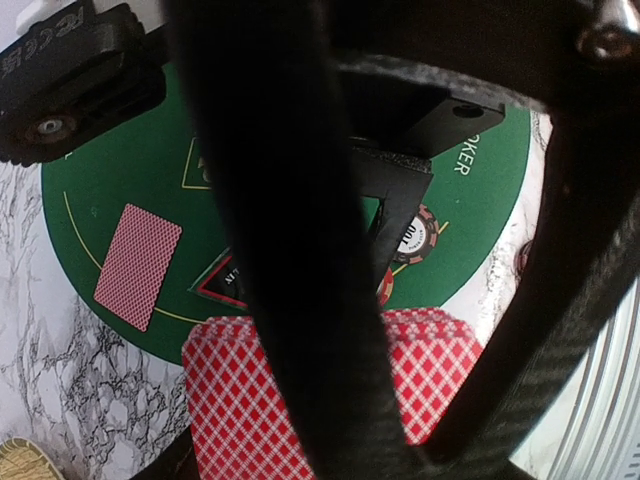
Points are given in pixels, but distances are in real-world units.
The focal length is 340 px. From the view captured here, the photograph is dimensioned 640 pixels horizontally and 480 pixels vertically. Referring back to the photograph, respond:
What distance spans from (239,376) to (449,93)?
0.260 ft

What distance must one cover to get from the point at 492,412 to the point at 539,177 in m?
0.249

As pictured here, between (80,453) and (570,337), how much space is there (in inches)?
15.12

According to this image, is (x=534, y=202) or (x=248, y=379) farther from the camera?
(x=534, y=202)

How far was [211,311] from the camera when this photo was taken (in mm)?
230

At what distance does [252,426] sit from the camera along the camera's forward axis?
6.2 centimetres

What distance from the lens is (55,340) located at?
24.2cm

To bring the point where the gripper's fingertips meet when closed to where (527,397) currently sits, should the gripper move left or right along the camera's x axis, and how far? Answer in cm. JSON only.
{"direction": "right", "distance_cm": 2.3}

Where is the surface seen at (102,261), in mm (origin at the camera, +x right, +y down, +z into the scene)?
(-191, 12, 244)

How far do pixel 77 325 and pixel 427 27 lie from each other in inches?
13.02

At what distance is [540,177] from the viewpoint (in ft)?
0.730

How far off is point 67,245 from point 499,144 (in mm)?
381

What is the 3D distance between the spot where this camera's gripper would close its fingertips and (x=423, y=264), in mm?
150

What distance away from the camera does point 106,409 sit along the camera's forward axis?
0.754 ft

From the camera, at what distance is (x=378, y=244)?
12.0cm

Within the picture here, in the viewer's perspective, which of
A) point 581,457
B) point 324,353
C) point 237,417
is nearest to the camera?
point 324,353

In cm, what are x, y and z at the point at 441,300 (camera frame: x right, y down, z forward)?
(7.8, 3.6, 21.7)

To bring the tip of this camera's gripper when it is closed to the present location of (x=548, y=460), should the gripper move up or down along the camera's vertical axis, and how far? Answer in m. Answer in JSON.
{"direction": "down", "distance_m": 0.119}

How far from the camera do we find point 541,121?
0.745 feet

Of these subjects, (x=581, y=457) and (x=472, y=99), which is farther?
(x=581, y=457)

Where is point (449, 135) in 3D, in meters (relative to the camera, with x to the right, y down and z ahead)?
(0.038, -0.035, 0.096)

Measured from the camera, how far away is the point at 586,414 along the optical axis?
0.195m

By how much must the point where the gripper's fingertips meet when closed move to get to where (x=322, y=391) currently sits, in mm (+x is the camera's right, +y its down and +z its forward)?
(-1, -40, -64)

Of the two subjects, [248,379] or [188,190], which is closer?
[248,379]

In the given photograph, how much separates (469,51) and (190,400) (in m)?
0.077

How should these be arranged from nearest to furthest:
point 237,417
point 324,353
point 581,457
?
1. point 324,353
2. point 237,417
3. point 581,457

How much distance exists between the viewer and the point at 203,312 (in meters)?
0.231
